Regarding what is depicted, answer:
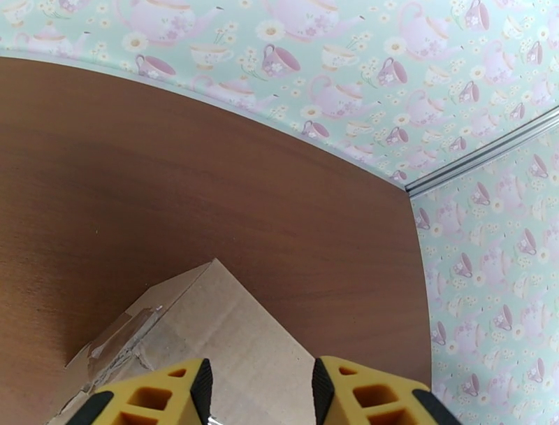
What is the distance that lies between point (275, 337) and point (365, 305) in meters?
0.36

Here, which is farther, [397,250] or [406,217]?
[406,217]

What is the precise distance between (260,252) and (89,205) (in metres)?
0.22

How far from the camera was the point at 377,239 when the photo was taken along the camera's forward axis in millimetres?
555

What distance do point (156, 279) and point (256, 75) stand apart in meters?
0.33

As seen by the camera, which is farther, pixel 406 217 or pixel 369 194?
pixel 406 217

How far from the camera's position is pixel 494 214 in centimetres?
56.6

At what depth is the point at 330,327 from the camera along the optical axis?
40.6 cm

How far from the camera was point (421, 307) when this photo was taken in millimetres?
595

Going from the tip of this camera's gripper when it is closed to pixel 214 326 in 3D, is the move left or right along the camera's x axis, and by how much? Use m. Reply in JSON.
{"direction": "left", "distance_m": 0.027}

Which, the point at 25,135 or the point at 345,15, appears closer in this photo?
the point at 25,135

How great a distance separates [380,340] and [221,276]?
43.2cm

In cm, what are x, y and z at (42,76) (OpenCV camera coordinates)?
(-29.2, -18.9, 26.0)

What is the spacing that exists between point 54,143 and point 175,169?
0.516 ft

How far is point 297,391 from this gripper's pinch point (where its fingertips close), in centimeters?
8.3

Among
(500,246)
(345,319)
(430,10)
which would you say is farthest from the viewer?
(500,246)

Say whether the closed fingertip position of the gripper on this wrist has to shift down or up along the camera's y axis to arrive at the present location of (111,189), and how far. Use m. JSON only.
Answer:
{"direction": "up", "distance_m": 0.082}

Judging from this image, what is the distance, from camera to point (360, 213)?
547mm

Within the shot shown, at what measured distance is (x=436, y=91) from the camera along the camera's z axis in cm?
43.1

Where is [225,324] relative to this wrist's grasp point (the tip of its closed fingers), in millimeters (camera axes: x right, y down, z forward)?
(-22, 5, 53)

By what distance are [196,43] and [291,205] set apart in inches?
10.87

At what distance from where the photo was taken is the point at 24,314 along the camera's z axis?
191mm

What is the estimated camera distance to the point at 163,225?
31.3 centimetres

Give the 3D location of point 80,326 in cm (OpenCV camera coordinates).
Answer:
(-17.5, 10.1, 22.5)

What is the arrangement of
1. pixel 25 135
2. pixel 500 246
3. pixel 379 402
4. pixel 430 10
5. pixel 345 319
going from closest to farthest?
pixel 379 402 → pixel 25 135 → pixel 430 10 → pixel 345 319 → pixel 500 246

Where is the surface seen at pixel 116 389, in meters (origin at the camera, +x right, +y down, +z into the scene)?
(-0.040, 0.046, 0.062)

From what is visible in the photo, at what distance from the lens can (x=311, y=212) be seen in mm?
462
